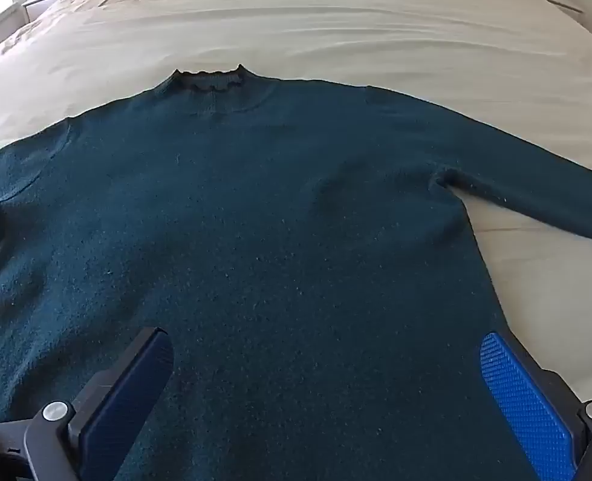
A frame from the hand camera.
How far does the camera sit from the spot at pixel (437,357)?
24.8 cm
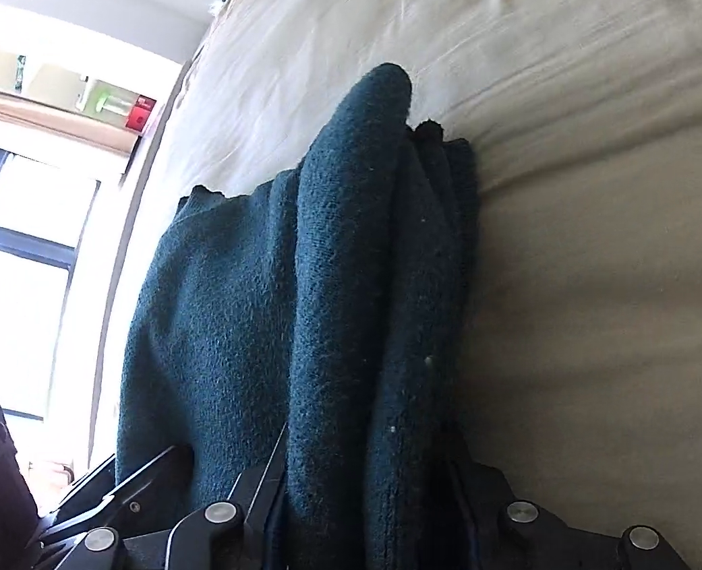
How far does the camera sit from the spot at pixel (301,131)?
27.1 cm
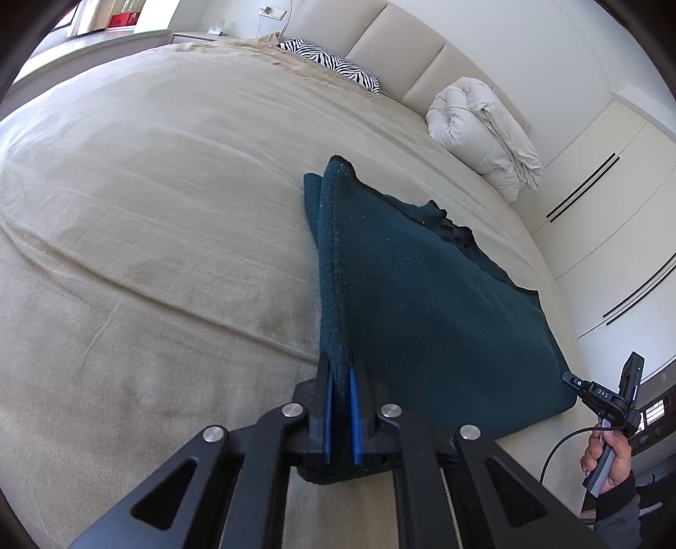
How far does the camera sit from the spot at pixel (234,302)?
12.9 cm
